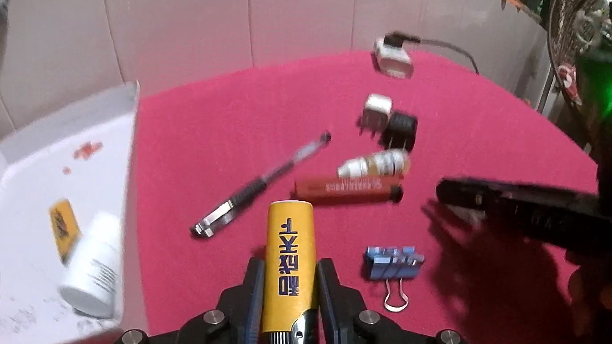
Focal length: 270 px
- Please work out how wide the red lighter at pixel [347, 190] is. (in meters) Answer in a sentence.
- The real-world width of the red lighter at pixel [347, 190] is close to 0.019m.
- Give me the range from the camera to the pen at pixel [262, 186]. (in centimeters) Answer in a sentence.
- In camera coordinates, the pen at pixel [262, 186] has a depth of 19.8cm.
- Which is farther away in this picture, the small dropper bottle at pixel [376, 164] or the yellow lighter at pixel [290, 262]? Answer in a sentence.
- Between the small dropper bottle at pixel [376, 164] and the yellow lighter at pixel [290, 262], the greater distance from the camera belongs to the small dropper bottle.
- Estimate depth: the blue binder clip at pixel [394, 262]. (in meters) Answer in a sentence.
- The depth of the blue binder clip at pixel [394, 262] is 0.143m.
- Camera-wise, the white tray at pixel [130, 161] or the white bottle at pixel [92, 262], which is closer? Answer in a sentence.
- The white tray at pixel [130, 161] and the white bottle at pixel [92, 262] differ in depth, and the closer of them is the white bottle.
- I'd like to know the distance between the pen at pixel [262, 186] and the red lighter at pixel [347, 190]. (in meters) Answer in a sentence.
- The red lighter at pixel [347, 190] lies at a distance from the pen at pixel [262, 186] of about 0.062m.
